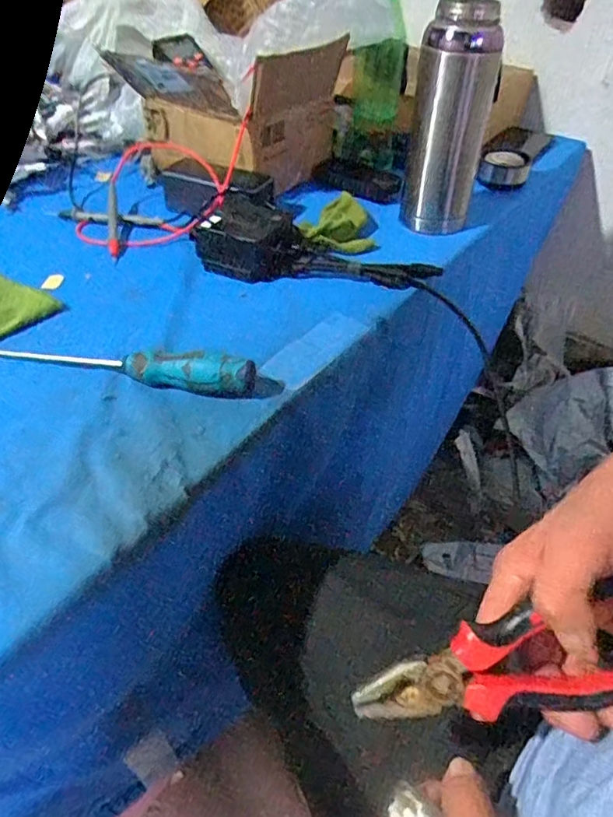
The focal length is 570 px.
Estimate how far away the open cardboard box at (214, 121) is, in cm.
73.0
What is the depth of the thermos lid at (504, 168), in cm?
78.4
